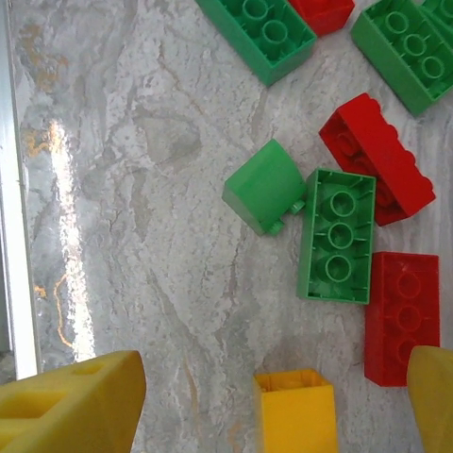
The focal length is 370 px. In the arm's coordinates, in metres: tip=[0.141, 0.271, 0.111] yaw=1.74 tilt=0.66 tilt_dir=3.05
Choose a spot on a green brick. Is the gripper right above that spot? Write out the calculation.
Green brick: at (335, 236)
Going straight down, the gripper lands at: (239, 333)
Gap right in the image ≈ 0.047 m
Gap up in the image ≈ 0.048 m
Image right, in the arm's axes = (cos(yaw), sin(yaw)) = (cos(1.74), sin(1.74)) = (-0.168, 0.986)
Image up, in the arm's axes = (-sin(yaw), cos(yaw)) = (-0.986, -0.168)
Move = gap right × image right + gap up × image up = 0.047 × (-0.168, 0.986) + 0.048 × (-0.986, -0.168) = (-0.055, 0.038) m
New position = tip + move = (0.141, 0.271) + (-0.055, 0.038) = (0.086, 0.309) m
Distance to move = √((-0.055)² + 0.038²) = 0.067 m
Lined up (within 0.02 m)? 0.067 ≥ 0.02, so no
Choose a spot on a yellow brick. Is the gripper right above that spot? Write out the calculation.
Yellow brick: at (296, 411)
Going straight down, the gripper lands at: (239, 333)
Gap right in the image ≈ 0.021 m
Gap up in the image ≈ -0.030 m
Image right, in the arm's axes = (cos(yaw), sin(yaw)) = (cos(1.74), sin(1.74)) = (-0.168, 0.986)
Image up, in the arm's axes = (-sin(yaw), cos(yaw)) = (-0.986, -0.168)
Move = gap right × image right + gap up × image up = 0.021 × (-0.168, 0.986) + (-0.030) × (-0.986, -0.168) = (0.026, 0.026) m
New position = tip + move = (0.141, 0.271) + (0.026, 0.026) = (0.167, 0.297) m
Distance to move = √(0.026² + 0.026²) = 0.037 m
Lined up (within 0.02 m)? 0.037 ≥ 0.02, so no
